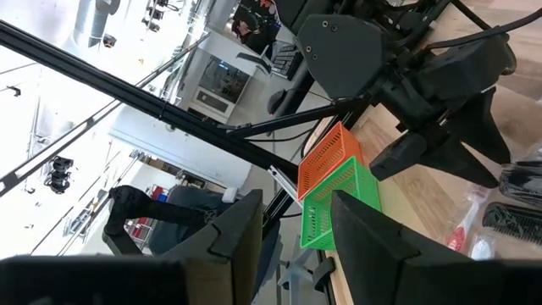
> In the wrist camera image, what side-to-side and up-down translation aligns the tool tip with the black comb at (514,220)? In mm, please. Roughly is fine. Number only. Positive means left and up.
[-217, -93]
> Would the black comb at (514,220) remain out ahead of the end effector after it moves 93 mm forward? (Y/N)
Y.
